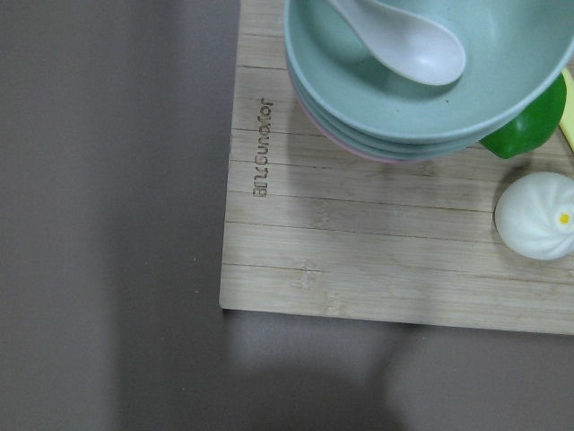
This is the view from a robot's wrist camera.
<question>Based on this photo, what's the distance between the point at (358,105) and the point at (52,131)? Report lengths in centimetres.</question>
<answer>About 23.2 centimetres.</answer>
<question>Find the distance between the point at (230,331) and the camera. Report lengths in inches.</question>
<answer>I'd say 12.5 inches.</answer>
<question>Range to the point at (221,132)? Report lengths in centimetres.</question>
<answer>I'd estimate 31.2 centimetres.</answer>
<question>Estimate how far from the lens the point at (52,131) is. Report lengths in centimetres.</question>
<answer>Approximately 31.4 centimetres.</answer>
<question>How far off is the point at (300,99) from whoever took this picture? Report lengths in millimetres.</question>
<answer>Maybe 234 millimetres.</answer>
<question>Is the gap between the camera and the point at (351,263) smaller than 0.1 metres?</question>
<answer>nope</answer>
